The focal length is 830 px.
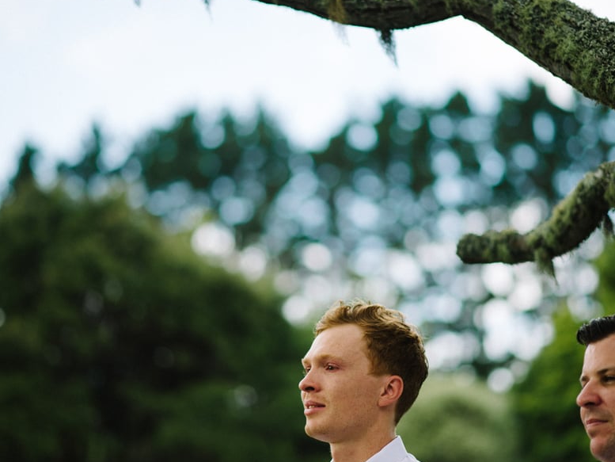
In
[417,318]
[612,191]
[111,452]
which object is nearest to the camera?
[612,191]

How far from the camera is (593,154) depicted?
33.4 meters

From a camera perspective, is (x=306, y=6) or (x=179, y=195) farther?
(x=179, y=195)

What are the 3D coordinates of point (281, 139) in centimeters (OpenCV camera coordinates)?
(-127, -444, 4060)

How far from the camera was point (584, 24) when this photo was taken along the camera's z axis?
9.90 feet

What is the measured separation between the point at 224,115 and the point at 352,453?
38.7 metres

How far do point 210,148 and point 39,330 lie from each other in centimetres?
1949

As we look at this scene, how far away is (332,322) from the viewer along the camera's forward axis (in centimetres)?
338

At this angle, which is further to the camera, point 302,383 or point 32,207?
point 32,207

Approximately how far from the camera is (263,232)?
123 ft

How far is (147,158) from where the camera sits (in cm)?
3897

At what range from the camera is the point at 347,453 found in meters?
3.17

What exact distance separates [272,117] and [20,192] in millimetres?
18739

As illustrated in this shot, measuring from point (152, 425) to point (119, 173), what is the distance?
58.7ft

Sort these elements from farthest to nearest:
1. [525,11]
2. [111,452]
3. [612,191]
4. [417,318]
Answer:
[417,318], [111,452], [612,191], [525,11]

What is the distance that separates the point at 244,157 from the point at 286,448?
1882cm

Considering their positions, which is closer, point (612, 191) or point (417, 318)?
point (612, 191)

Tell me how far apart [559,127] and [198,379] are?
19.8 meters

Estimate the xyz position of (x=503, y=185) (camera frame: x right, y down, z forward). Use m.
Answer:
(8.39, -1.96, 35.30)

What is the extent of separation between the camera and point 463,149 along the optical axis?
37437 millimetres

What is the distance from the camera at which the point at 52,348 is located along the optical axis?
872 inches

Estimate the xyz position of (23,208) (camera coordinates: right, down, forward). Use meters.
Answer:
(-7.98, -0.62, 23.55)

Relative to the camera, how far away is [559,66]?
10.0 feet
